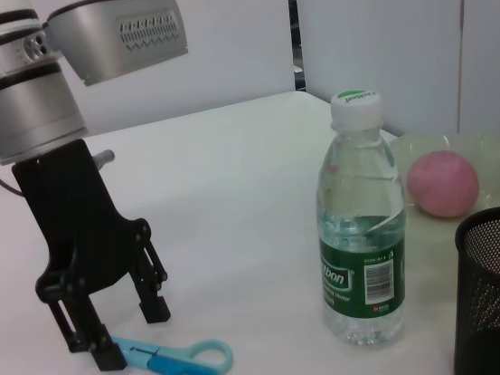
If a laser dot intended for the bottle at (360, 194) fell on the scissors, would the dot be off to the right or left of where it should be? left
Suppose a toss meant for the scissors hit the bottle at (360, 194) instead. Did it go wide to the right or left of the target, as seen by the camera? right
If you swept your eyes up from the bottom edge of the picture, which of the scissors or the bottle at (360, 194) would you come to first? the scissors
